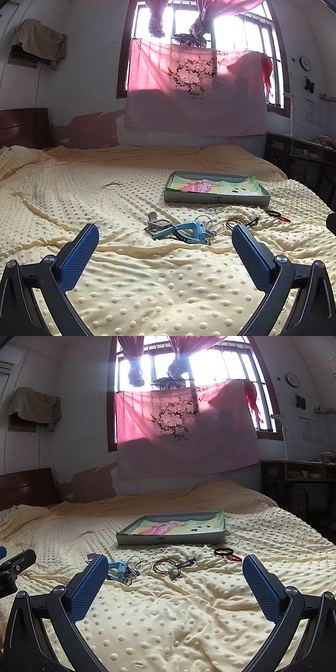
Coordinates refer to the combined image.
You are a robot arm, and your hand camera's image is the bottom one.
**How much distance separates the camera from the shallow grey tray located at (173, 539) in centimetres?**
44.5

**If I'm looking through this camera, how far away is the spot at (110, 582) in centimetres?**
29.6

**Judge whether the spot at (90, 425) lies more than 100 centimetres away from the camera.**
Yes.

